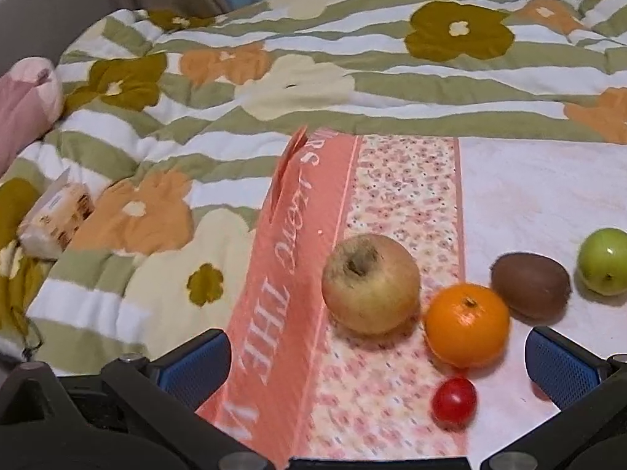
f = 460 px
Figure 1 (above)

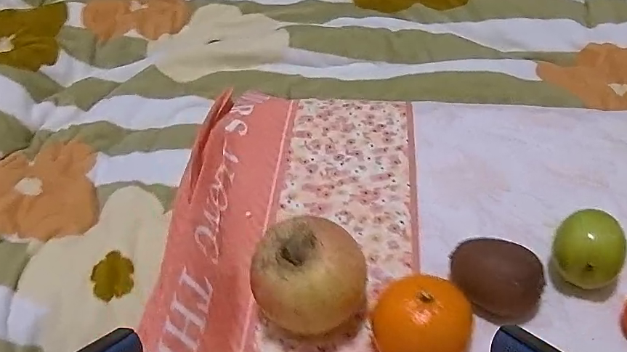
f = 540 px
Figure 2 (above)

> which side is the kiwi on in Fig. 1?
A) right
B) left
A)
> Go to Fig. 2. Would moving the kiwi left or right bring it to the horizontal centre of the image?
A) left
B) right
A)
